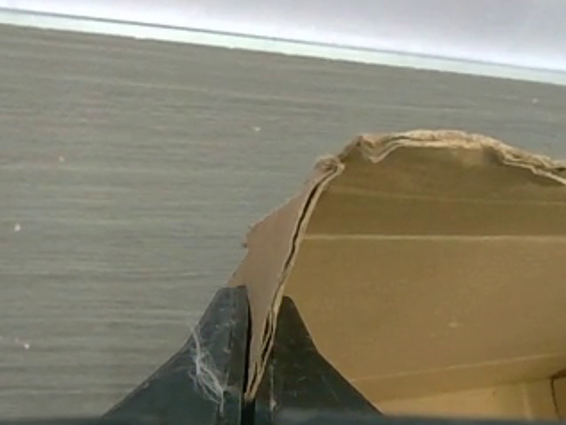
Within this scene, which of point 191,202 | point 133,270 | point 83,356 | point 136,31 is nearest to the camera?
point 83,356

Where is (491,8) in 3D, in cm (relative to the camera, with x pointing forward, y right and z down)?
(54.6, 16.0, -15.7)

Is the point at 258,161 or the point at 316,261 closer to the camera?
the point at 316,261

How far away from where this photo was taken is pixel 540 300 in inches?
9.37

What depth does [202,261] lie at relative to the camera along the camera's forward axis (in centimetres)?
42.5

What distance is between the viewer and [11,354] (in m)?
0.37

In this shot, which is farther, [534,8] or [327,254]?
[534,8]

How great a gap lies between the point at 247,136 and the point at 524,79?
0.831 feet

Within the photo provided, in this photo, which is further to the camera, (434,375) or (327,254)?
(434,375)

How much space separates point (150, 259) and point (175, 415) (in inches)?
13.40

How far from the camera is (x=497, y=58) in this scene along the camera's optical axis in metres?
0.59

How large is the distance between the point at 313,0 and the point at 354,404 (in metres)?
0.47

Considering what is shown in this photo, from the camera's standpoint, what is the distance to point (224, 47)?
51.0cm

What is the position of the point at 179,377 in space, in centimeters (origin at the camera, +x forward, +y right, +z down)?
(9.7, -1.5, 2.3)

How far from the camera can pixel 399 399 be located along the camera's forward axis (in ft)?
1.21

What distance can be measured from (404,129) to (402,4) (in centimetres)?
9.6

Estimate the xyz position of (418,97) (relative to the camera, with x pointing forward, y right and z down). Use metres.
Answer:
(0.542, 0.104, -0.088)

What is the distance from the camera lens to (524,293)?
8.81 inches

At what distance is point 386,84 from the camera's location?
539mm

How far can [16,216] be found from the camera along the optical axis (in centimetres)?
40.5

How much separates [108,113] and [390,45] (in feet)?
0.77

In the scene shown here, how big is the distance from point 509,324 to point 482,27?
364 millimetres

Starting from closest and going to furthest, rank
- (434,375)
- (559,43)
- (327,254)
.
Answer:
(327,254) → (434,375) → (559,43)
